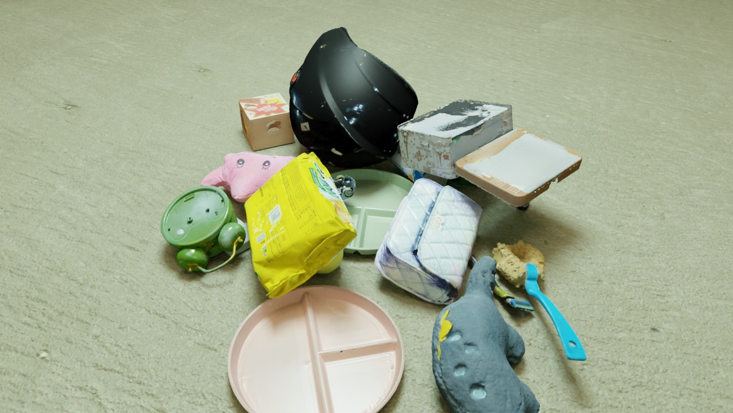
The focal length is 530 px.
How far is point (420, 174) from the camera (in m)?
0.98
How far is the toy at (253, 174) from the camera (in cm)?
95.8
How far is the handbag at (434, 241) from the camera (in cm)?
82.4
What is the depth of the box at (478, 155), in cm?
88.0
